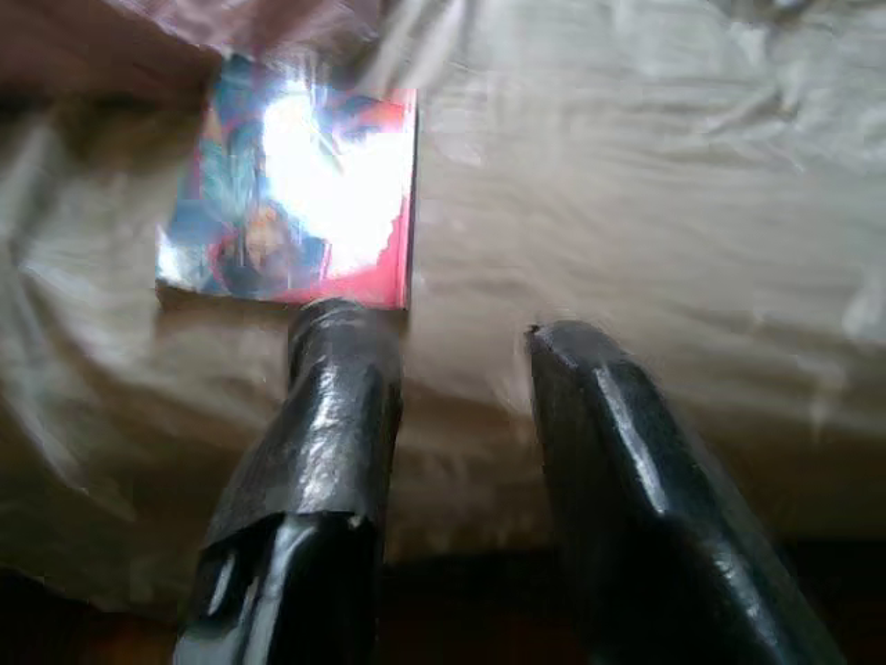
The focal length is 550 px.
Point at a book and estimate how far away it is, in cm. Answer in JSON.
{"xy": [299, 189], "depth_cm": 38.3}
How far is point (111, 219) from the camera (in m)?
0.365
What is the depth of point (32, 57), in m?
0.378
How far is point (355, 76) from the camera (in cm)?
48.7
